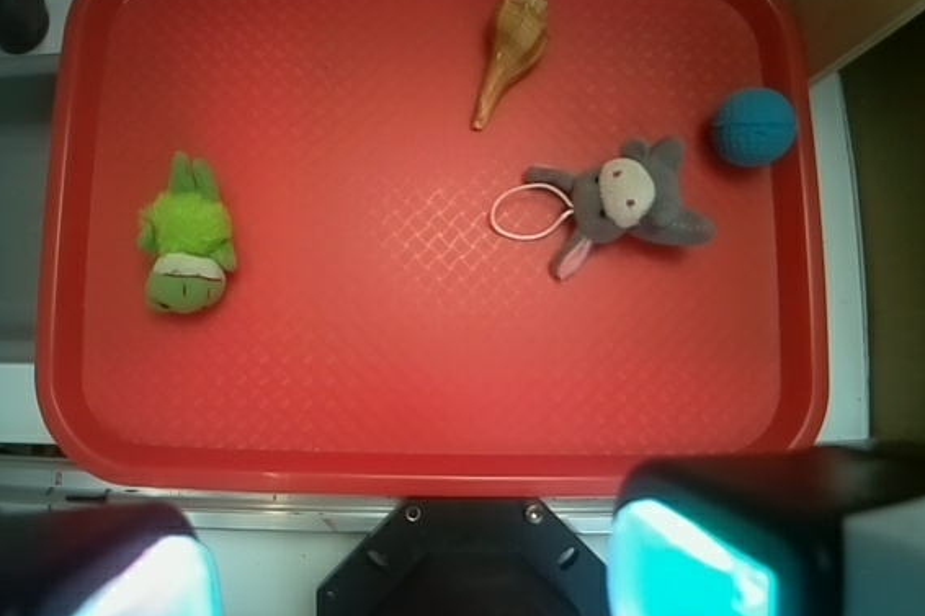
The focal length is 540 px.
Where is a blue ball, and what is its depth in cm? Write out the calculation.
Location: (754, 124)
Edge pixels: (713, 128), (796, 128)
Size in the image = 796 - 713 = 83 px
Actual size ~ 4.3 cm
Depth = focal length * actual size / size in the image = 540 * 4.3 / 83 = 28.0 cm
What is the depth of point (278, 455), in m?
0.288
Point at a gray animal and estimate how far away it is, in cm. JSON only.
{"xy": [626, 208], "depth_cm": 26.5}
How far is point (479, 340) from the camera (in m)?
0.294
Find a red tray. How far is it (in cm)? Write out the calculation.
Location: (412, 417)
Edge pixels: (46, 212), (817, 212)
Size in the image = 817 - 46 = 771 px
Actual size ~ 43.0 cm
Depth = focal length * actual size / size in the image = 540 * 43.0 / 771 = 30.1 cm
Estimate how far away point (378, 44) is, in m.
0.308
